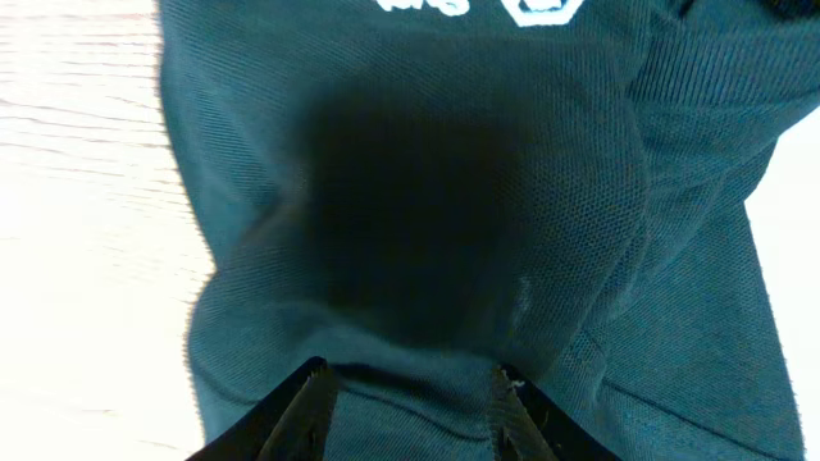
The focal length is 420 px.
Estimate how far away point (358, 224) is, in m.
0.100
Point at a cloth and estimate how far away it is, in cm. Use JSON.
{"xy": [619, 247], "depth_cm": 8.3}
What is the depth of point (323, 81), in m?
0.096
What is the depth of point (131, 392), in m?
0.222
